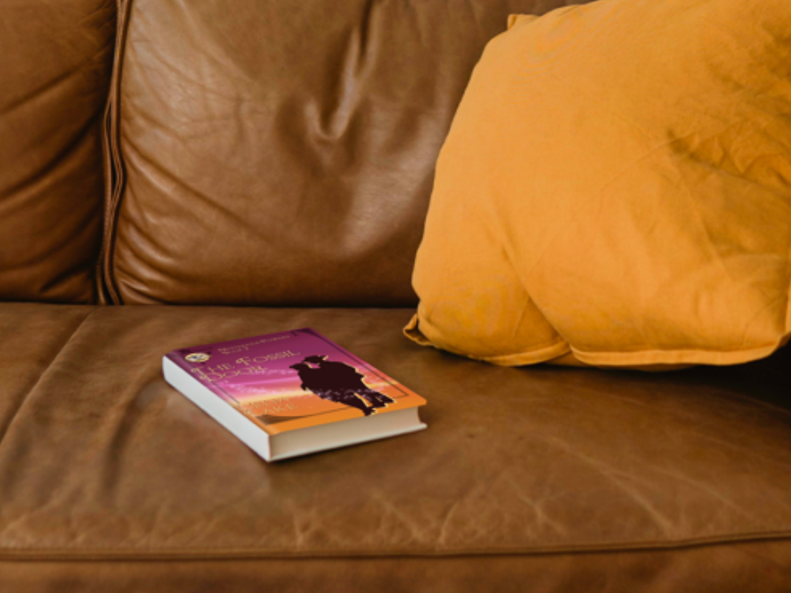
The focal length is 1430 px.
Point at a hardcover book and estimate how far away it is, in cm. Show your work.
Pixel: (293, 392)
Edges: (164, 370), (418, 415)
Span in pixels = √((418 - 164)² + (415 - 370)²) = 258 px
Physical span ≈ 23.1 cm
Depth = focal length · physical span / span in pixels = 1430 · 23.1 / 258 = 128.0 cm
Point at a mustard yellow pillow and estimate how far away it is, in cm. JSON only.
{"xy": [648, 171], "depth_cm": 131.3}
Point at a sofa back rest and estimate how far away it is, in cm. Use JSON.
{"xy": [303, 108], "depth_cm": 164.8}
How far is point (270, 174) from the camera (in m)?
1.63
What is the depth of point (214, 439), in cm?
125.1
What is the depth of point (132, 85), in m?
1.68
